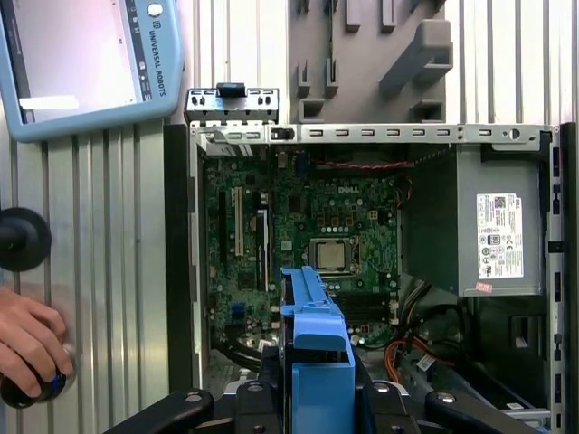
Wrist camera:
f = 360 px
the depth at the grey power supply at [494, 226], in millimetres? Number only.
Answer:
324
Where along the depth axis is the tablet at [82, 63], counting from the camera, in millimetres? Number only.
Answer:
435
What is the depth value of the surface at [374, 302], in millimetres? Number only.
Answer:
458
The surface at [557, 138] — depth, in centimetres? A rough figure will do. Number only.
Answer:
32
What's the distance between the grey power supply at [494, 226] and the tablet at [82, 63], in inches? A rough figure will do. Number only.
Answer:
20
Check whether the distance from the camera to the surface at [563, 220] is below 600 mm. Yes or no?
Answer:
Yes
